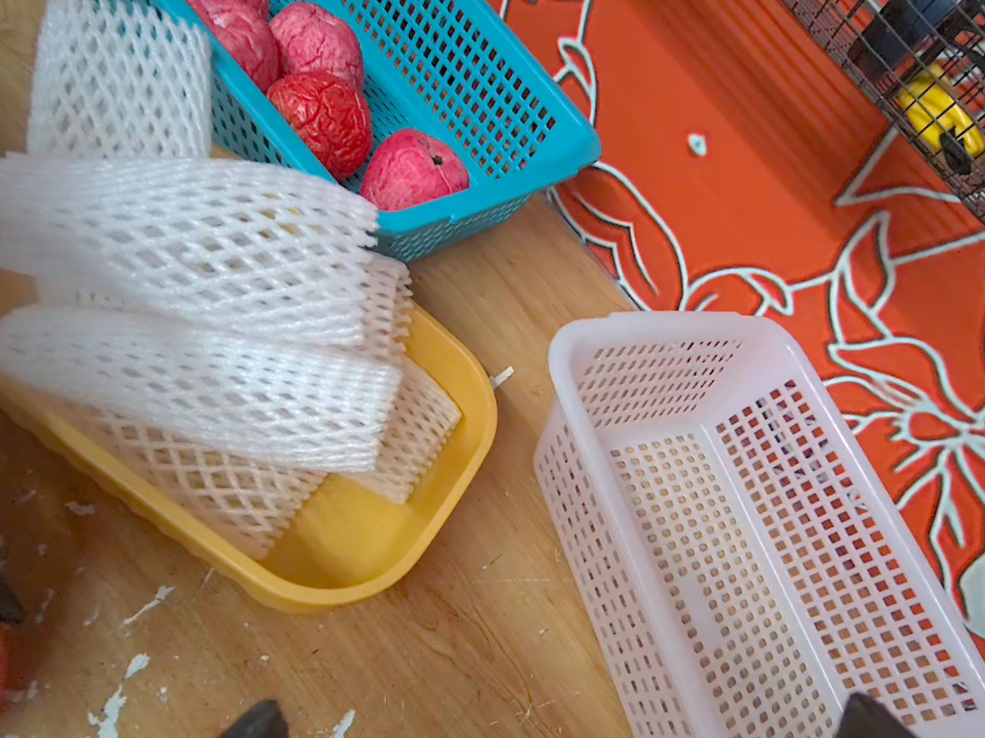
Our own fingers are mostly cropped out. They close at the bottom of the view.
> what's the forward distance to the white basket seen at (756, 579) from the fingertips along the tool axis
Answer in cm. Answer in JSON.
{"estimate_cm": 30.0}
> How much does the wrist need to advance for the fingertips to be even with the yellow tray seen at (353, 544)? Answer in cm. Answer in JSON.
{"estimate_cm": 18.7}
> Do we move right or left to line up with the yellow tray seen at (353, 544)? Answer in JSON.
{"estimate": "left"}
> Looking down from my wrist, is the white basket seen at (756, 579) off to my left? Answer in JSON.
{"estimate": false}
